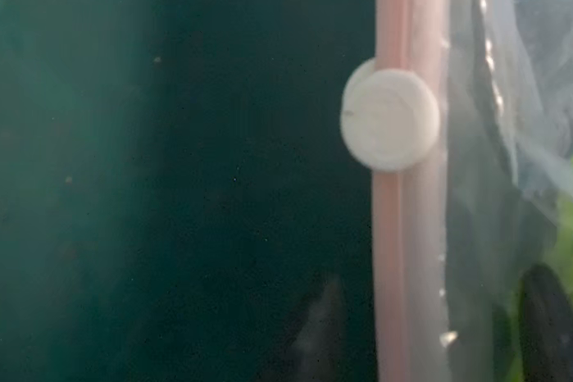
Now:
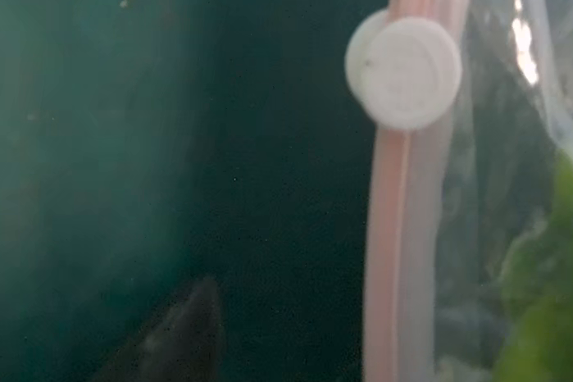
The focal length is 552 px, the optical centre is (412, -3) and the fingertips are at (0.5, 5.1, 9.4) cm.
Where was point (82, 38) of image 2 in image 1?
[119, 100]
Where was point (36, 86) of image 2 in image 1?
[73, 150]
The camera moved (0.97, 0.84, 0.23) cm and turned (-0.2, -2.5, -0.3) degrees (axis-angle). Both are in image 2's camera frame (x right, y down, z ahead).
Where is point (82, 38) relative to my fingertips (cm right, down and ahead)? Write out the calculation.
Same point in image 1: (119, 100)
Lens distortion: small
With the camera's turn undone = (119, 100) rotated by (0.2, 2.5, 0.3) degrees = (149, 94)
Disparity in x = 149 - 82 = 67 px
Pixels from centre = 149 - 412 = -263 px
Depth = (focal length * move right - pixels from centre * move ahead) / disparity = (552 * 0.97 - (-263) * 0.23) / 67 = (535.44 - (-60.49)) / 67 = 595.93 / 67 = 8.9 cm
Right of the camera = (x - centre x) * depth / focal length = (82 - 412) * 8.9 / 552 = -5.3 cm
Down from the camera = (y - centre y) * depth / focal length = (38 - (-3)) * 8.9 / 552 = 0.7 cm
Offset = (right, down, depth) - fingertips = (-5.3, 0.7, 8.9) - (0.5, 5.1, 9.4) = (-5.8, -4.4, -0.5) cm
Would the fingertips close on that exact spot? no
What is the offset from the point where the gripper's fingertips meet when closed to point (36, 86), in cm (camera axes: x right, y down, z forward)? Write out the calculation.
Same point in image 1: (73, 150)
Lens distortion: small
With the camera's turn undone = (73, 150) rotated by (0.2, 2.5, 0.3) degrees = (105, 142)
Disparity in x = 105 - 36 = 69 px
Pixels from centre = 105 - 412 = -307 px
Depth = (focal length * move right - pixels from centre * move ahead) / disparity = (552 * 0.97 - (-307) * 0.23) / 69 = (535.44 - (-70.61)) / 69 = 606.05 / 69 = 8.8 cm
Right of the camera = (x - centre x) * depth / focal length = (36 - 412) * 8.8 / 552 = -6.0 cm
Down from the camera = (y - centre y) * depth / focal length = (86 - (-3)) * 8.8 / 552 = 1.4 cm
Offset = (right, down, depth) - fingertips = (-6.0, 1.4, 8.8) - (0.5, 5.1, 9.4) = (-6.5, -3.7, -0.6) cm
Would the fingertips close on that exact spot? no
